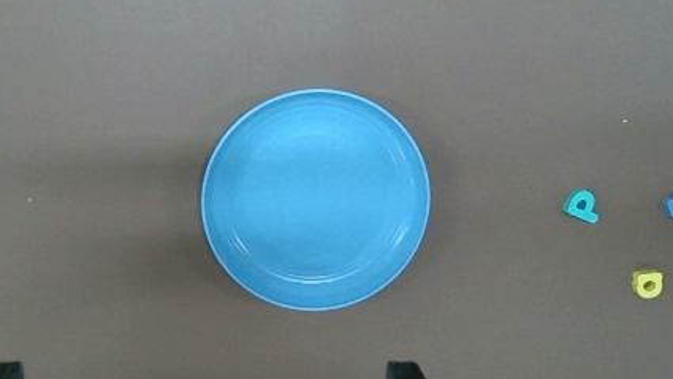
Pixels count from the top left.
Teleop here, how wide is the blue plate so I can set the jaws (centimetres)?
19.5 cm.

